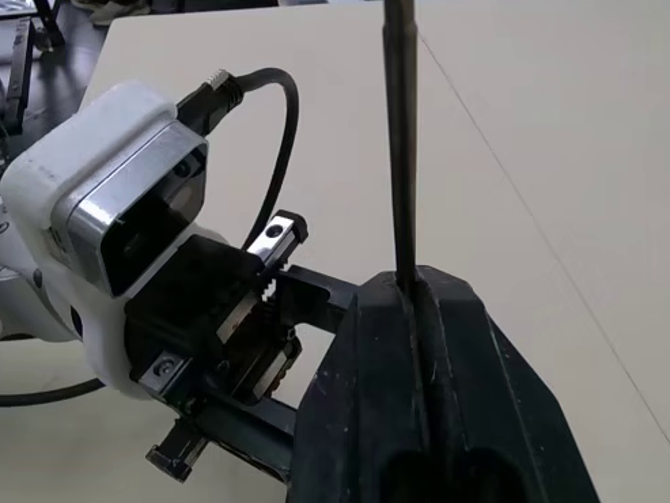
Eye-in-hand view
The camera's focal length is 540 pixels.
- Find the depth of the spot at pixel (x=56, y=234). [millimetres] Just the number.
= 138
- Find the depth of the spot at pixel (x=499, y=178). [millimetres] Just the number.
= 456
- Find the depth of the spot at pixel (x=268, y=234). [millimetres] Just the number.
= 203
